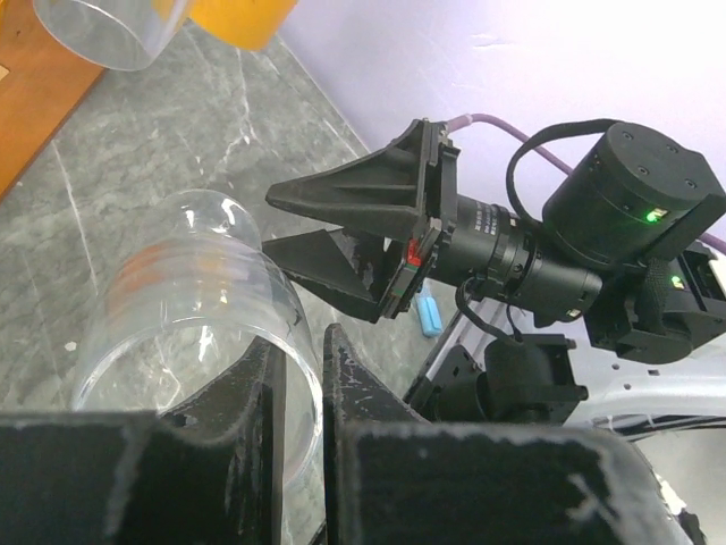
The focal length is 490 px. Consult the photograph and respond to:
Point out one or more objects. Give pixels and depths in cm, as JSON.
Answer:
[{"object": "bowl", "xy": [193, 307], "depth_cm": 13.8}]

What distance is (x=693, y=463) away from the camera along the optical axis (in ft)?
3.060

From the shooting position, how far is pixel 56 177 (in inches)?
14.20

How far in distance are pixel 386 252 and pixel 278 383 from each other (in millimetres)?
203

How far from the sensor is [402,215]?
25.8 centimetres

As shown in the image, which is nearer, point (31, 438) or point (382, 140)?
point (31, 438)

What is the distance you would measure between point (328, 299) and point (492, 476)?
0.889ft

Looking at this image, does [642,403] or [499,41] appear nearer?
[642,403]

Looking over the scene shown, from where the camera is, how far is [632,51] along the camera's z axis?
1.811 ft

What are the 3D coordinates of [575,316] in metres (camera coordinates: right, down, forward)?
(0.131, 0.027, 0.312)

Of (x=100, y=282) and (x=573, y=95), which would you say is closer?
(x=100, y=282)

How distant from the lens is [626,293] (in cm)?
30.5

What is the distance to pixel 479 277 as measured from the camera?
11.78 inches

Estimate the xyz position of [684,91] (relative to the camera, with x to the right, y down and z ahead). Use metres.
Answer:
(0.345, -0.195, 0.547)

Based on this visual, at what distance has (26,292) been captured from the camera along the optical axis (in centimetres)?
31.1

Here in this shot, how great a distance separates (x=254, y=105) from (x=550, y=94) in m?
0.356

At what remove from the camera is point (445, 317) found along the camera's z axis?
0.623 meters
